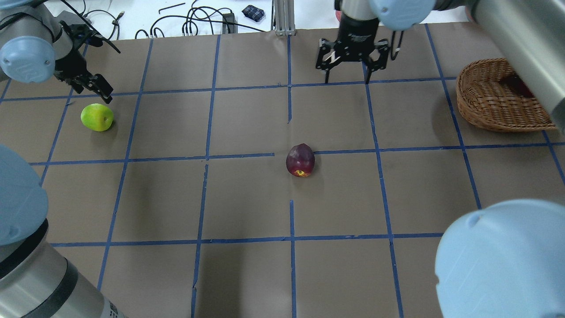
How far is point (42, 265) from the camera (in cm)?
33.6
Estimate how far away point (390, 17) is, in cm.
41.0
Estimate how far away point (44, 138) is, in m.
0.952
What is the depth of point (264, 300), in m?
0.732
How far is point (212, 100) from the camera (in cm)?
98.0
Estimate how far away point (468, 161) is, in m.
0.846
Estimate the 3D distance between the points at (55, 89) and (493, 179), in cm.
137.6
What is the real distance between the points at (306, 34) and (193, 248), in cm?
78.1
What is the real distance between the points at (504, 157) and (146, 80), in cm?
111.0
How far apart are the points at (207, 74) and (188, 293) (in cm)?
66.8
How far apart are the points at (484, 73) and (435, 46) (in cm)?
17.9
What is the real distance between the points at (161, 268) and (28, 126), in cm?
66.9
